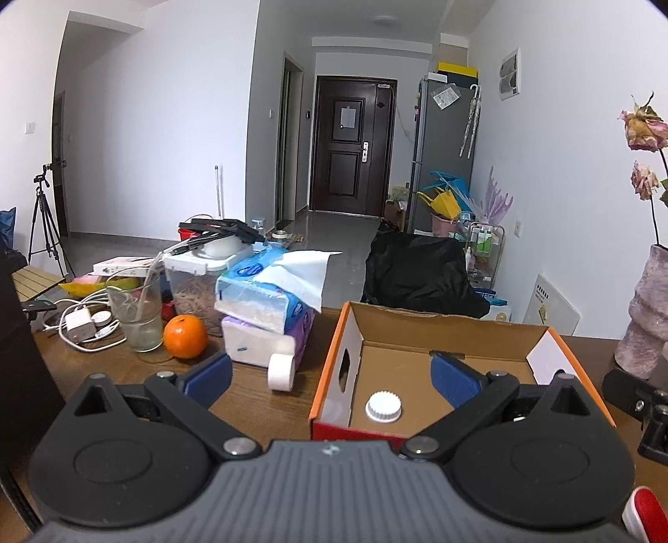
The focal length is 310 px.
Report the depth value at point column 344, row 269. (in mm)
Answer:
2771 mm.
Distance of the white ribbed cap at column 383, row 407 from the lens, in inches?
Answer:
I'd estimate 13 in.
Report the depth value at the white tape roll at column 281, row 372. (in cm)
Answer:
About 35 cm.
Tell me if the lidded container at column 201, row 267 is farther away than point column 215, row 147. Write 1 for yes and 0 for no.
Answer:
0
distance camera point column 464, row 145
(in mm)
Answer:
I'd estimate 2544 mm.
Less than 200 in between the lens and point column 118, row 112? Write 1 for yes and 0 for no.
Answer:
1
